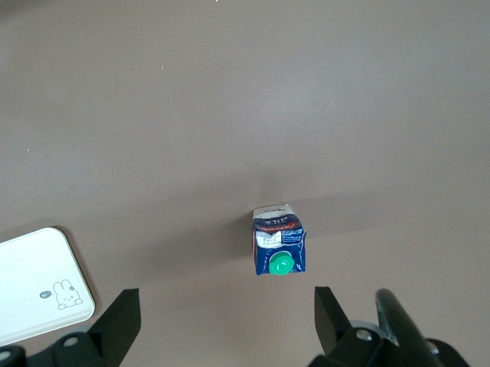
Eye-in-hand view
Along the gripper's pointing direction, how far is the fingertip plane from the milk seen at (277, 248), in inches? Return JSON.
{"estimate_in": 9.0}
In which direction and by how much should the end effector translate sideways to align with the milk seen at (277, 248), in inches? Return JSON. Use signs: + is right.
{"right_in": 2.1}
